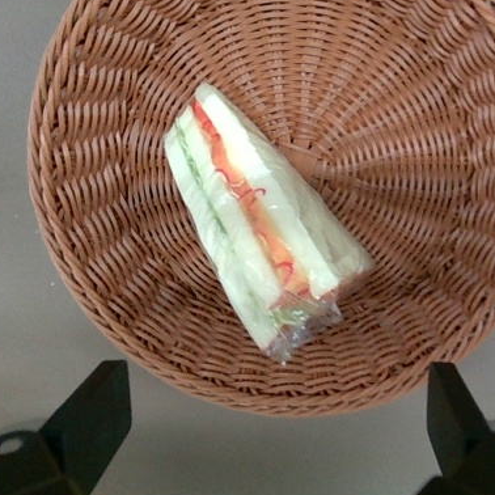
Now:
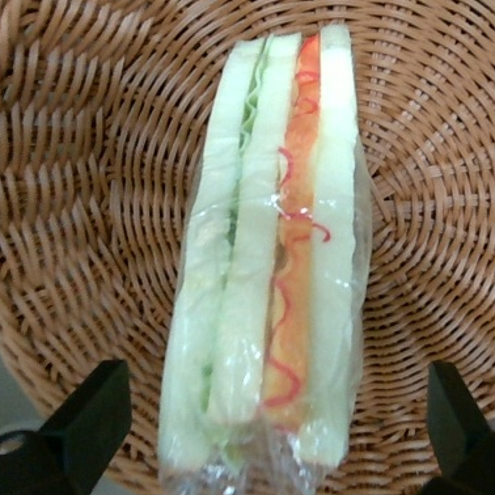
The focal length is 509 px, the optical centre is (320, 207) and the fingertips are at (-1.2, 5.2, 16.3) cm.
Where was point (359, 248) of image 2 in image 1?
[284, 186]
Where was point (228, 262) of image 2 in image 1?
[228, 241]
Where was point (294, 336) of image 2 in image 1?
[277, 246]
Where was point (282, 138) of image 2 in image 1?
[212, 164]
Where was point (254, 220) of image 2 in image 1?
[227, 212]
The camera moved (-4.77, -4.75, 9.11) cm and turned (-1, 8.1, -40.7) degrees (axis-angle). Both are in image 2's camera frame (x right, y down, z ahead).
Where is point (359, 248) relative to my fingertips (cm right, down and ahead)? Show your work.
In image 1: (284, 186)
Lens distortion: small
Corrected for the turn = (284, 186) rotated by (1, -8.1, 40.7) degrees = (243, 134)
Disparity in x = 243 - 359 = -116 px
Pixels from centre = 243 - 320 = -77 px
Depth = (focal length * move right - pixels from centre * move ahead) / disparity = (509 * (-4.77) - (-77) * 9.11) / (-116) = (-2427.93 - (-701.47)) / (-116) = -1726.46 / (-116) = 14.9 cm
Right of the camera = (x - centre x) * depth / focal length = (359 - 320) * 14.9 / 509 = 1.1 cm
Down from the camera = (y - centre y) * depth / focal length = (248 - 207) * 14.9 / 509 = 1.2 cm
From the fingertips = (right, down, depth) - fingertips = (1.1, 1.2, 14.9) - (-1.2, 5.2, 16.3) = (2.3, -4.0, -1.4) cm
Is that point where the fingertips would close? no
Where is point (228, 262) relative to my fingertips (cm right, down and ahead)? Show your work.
In image 1: (228, 241)
Lens distortion: small
Corrected for the turn = (228, 241) rotated by (1, -8.1, 40.7) degrees = (160, 138)
Disparity in y = 138 - 262 = -124 px
Pixels from centre = 138 - 207 = -69 px
Depth = (focal length * move down - pixels from centre * move ahead) / disparity = (509 * (-4.75) - (-69) * 9.11) / (-124) = (-2417.75 - (-628.59)) / (-124) = -1789.16 / (-124) = 14.4 cm
Right of the camera = (x - centre x) * depth / focal length = (228 - 320) * 14.4 / 509 = -2.6 cm
Down from the camera = (y - centre y) * depth / focal length = (262 - 207) * 14.4 / 509 = 1.6 cm
From the fingertips = (right, down, depth) - fingertips = (-2.6, 1.6, 14.4) - (-1.2, 5.2, 16.3) = (-1.4, -3.6, -1.9) cm
Is that point where the fingertips would close? no
